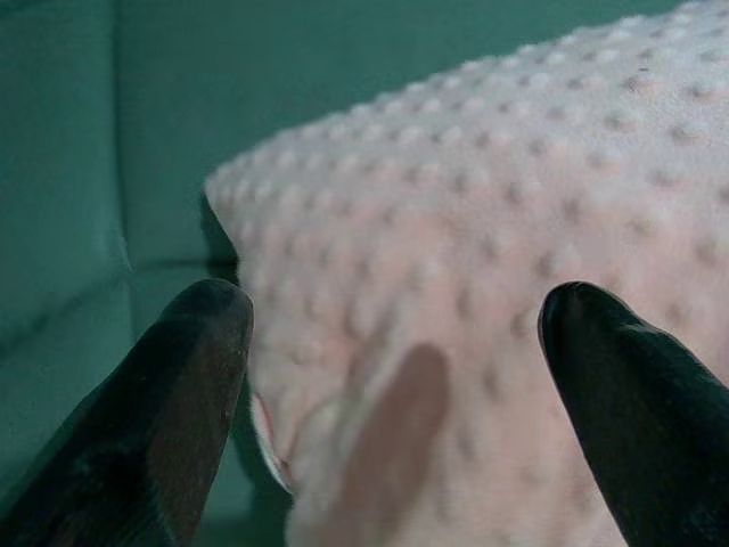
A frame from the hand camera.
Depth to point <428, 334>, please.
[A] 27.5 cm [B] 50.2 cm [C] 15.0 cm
C
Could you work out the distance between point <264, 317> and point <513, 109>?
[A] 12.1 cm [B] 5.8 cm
A
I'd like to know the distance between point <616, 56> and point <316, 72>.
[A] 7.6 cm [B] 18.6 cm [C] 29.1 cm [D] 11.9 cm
B
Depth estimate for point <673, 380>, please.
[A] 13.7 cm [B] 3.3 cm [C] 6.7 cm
C
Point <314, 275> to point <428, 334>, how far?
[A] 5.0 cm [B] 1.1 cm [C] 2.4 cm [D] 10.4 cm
A
